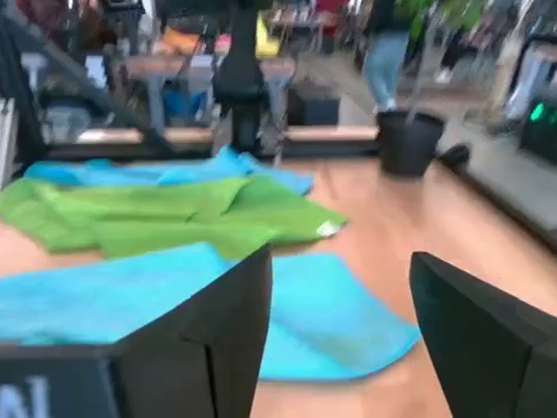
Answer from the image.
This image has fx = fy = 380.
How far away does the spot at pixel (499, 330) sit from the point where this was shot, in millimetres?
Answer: about 67 millimetres
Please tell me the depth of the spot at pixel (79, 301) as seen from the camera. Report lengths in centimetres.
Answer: about 37 centimetres
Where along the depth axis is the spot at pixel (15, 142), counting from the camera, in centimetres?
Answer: about 64 centimetres
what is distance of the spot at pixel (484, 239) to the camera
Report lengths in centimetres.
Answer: about 47 centimetres
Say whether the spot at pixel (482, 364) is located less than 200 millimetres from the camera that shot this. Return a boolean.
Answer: true
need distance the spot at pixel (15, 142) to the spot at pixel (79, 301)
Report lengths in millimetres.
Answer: about 400 millimetres
